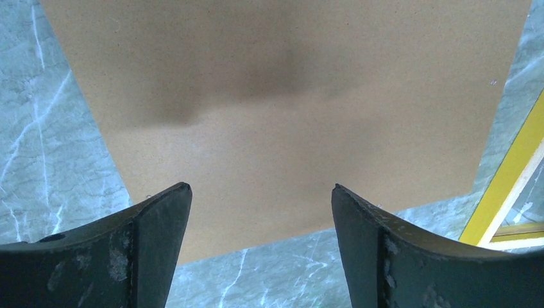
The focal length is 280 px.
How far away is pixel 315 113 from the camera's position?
0.204m

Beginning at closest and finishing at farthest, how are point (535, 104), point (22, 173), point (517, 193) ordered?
point (22, 173) < point (535, 104) < point (517, 193)

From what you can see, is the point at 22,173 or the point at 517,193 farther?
the point at 517,193

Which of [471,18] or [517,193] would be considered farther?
[517,193]

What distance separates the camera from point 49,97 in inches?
6.36

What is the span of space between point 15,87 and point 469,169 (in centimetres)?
36.1

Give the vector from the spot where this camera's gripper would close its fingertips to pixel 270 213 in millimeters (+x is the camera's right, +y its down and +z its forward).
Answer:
(5, 33, 91)

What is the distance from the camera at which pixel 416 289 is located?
0.063m

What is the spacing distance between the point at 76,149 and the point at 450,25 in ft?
0.880

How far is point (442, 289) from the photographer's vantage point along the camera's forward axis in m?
0.055

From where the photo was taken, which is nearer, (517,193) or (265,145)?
(265,145)

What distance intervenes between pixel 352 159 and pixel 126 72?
176mm

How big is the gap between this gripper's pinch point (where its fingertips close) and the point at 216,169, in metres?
0.070

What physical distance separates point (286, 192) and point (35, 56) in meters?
0.185

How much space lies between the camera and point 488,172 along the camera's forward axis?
0.908 ft

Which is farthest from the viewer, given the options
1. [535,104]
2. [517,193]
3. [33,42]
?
[517,193]

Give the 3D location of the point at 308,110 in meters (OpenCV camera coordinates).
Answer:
(0.027, -0.033, 0.201)

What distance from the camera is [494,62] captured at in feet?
0.708

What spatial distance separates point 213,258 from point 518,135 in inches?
12.13

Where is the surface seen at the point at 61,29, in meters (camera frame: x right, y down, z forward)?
(-0.113, -0.068, 0.147)

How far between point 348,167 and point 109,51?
0.190 metres

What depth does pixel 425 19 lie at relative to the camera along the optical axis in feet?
0.615

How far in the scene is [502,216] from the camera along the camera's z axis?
28.6cm

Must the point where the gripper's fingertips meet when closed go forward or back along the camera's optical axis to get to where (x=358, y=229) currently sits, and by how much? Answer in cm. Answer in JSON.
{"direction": "back", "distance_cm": 4.6}

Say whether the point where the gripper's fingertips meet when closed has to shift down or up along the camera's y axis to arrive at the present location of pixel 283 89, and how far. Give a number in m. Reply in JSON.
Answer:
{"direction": "up", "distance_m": 0.063}

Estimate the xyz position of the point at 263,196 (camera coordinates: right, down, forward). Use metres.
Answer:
(-0.006, 0.033, 0.230)

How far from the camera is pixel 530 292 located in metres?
0.040
